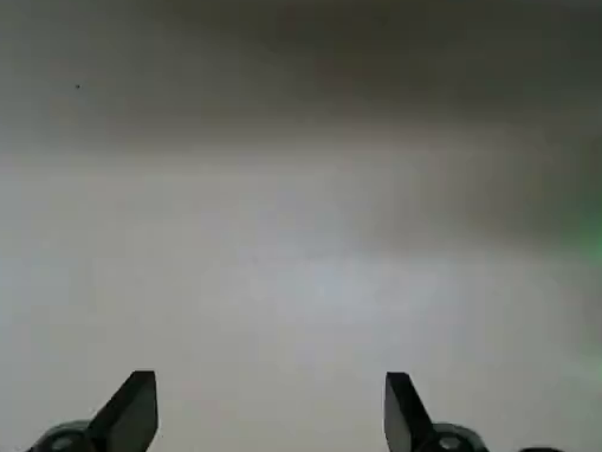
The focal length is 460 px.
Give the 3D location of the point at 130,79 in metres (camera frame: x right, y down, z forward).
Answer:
(-0.168, -0.144, 0.454)

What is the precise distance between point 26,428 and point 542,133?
26.33 inches

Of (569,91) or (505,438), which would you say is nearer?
(569,91)

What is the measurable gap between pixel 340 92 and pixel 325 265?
0.188 metres

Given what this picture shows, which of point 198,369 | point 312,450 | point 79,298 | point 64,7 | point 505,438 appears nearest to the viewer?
point 64,7

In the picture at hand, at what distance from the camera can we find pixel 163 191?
47.6 centimetres

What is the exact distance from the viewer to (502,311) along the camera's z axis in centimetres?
56.3

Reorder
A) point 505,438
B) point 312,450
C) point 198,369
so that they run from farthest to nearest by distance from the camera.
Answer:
point 505,438
point 312,450
point 198,369

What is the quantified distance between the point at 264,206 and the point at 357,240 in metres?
0.112

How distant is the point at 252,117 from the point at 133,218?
16.2 centimetres

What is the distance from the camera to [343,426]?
553mm

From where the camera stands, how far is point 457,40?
1.643ft

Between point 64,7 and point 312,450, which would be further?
point 312,450

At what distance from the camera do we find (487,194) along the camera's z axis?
21.07 inches

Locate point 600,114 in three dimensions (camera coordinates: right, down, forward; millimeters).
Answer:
(353, -132, 542)

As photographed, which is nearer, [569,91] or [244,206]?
[244,206]

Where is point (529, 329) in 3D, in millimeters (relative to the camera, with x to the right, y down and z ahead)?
(287, 131, 574)

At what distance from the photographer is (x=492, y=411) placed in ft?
1.918

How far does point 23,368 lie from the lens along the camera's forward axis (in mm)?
479

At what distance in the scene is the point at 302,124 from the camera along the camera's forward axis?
488 mm

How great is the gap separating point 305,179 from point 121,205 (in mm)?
194

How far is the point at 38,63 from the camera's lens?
1.435 feet

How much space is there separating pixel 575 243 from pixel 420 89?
0.276m
